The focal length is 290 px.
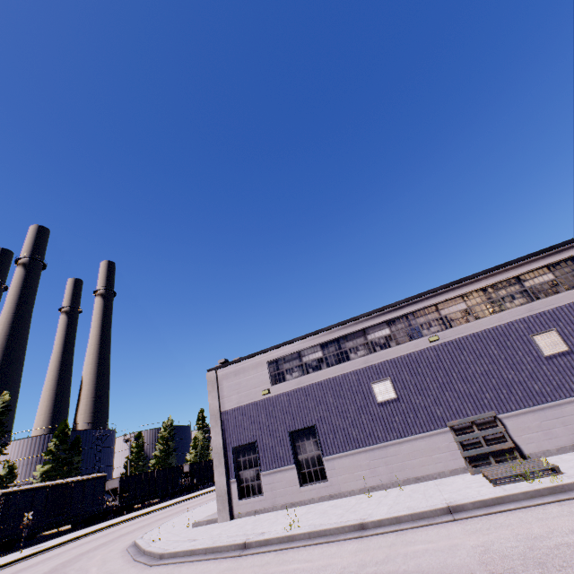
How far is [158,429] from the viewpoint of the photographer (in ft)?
220

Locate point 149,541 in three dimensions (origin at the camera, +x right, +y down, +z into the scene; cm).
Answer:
(-694, 1281, 1446)

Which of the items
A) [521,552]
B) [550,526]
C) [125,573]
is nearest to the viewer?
[521,552]

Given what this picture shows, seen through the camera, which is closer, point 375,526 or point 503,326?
point 375,526

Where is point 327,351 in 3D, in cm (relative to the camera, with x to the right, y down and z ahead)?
(231, 362, 1622)

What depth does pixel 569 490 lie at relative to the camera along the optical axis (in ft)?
25.3

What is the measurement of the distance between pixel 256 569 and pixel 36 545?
107ft

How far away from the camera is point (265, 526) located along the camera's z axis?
37.4 ft

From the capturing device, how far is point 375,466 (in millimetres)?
13141

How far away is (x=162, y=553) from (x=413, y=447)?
11194 mm

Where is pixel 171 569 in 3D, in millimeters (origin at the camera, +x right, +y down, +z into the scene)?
(-4019, 9836, 10008)

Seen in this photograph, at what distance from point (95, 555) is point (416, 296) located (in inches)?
902

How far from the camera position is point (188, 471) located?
157 ft

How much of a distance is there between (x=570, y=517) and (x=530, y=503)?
1.28 meters

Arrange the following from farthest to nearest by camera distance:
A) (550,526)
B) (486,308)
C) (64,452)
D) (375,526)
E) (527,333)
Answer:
(64,452) → (486,308) → (527,333) → (375,526) → (550,526)

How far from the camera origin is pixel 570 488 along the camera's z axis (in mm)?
7715

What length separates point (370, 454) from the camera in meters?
13.4

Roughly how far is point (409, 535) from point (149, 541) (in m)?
13.7

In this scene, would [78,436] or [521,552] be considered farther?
[78,436]

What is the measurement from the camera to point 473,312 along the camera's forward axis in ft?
46.4

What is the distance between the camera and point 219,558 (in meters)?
9.80

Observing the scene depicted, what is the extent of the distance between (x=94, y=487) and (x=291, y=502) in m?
33.5
